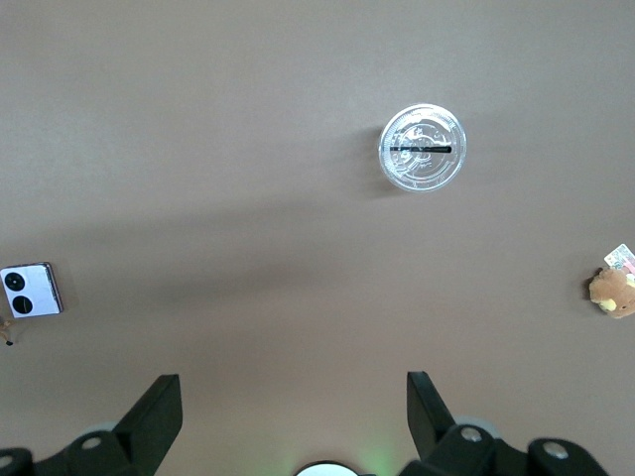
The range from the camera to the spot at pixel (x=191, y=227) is 59.8 centimeters.
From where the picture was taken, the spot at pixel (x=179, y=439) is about 69.1 centimeters away.
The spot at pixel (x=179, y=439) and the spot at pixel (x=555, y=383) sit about 66.9 centimeters from each other.
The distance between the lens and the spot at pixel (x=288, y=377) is 65.6 centimeters.
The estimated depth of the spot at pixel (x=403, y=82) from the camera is 54.2 centimeters.
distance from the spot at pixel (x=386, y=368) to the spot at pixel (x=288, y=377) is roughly 16.8 centimeters
